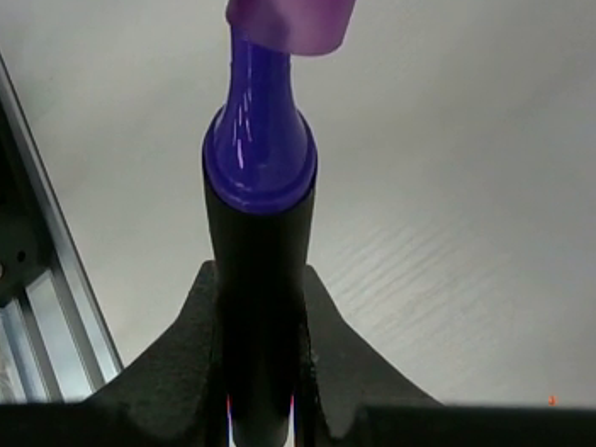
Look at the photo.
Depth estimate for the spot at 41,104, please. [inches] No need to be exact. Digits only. 15
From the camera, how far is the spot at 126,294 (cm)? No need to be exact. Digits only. 34
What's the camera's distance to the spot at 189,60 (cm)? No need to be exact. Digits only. 34
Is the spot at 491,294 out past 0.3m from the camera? no
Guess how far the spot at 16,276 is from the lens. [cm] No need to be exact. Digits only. 36
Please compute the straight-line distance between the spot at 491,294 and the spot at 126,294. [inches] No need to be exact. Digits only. 7
